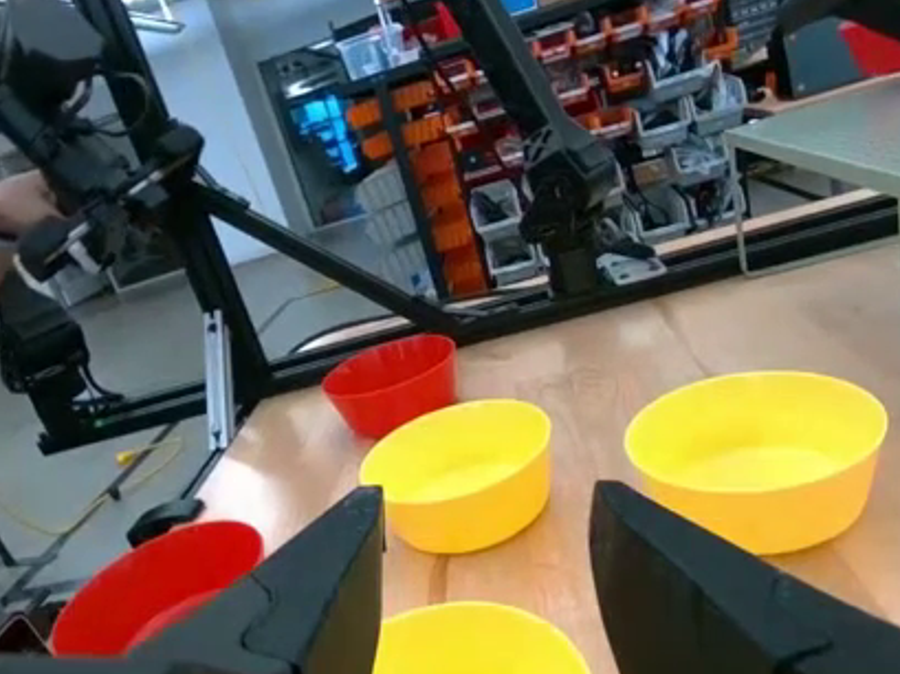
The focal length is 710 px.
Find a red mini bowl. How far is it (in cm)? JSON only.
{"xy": [181, 569], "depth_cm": 44.1}
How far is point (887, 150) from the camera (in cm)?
39.2
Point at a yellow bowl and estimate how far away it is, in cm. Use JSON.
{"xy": [753, 443], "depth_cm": 40.5}
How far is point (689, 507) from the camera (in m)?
0.330
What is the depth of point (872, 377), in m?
0.445
